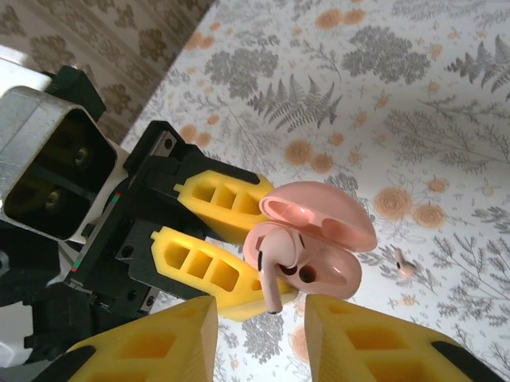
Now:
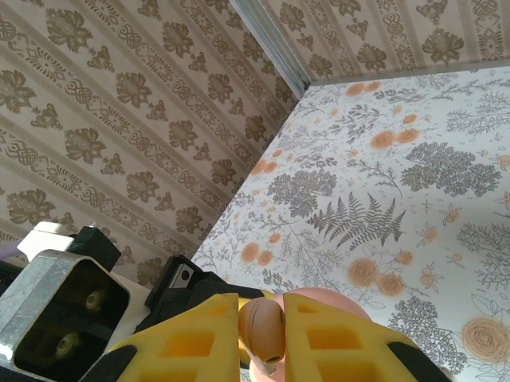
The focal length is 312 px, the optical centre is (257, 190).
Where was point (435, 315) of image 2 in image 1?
[356, 187]
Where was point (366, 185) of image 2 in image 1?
[308, 67]
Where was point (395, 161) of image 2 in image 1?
[338, 44]
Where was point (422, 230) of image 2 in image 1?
[355, 114]
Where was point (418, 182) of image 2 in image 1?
[358, 68]
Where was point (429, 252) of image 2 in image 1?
[358, 134]
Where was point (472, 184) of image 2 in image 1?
[404, 72]
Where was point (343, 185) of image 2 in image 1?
[284, 67]
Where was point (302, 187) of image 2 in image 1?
[242, 67]
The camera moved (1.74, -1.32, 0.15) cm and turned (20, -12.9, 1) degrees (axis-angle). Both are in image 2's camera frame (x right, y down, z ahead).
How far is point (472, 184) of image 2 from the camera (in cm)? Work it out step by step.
Match in image 1: (404, 72)
Lens distortion: small
Without the rotation = (404, 72) rotated by (-20, 12.9, -1) degrees = (485, 175)
Parallax in x = 485 − 472 = 13 px
Pixels from centre = 485 − 257 = 228 px
Depth = (focal length × move right − pixels from centre × move ahead) ÷ parallax = (312 × 1.74 − 228 × 0.15) ÷ 13 = (542.88 − 34.2) ÷ 13 = 508.68 ÷ 13 = 39.1 cm
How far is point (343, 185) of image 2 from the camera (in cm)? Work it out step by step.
Match in image 1: (284, 67)
Lens distortion: small
Without the rotation = (284, 67) rotated by (-20, 12.9, -1) degrees = (352, 178)
Parallax in x = 352 − 343 = 9 px, too small to triangulate
Depth ≈ 52.8 cm
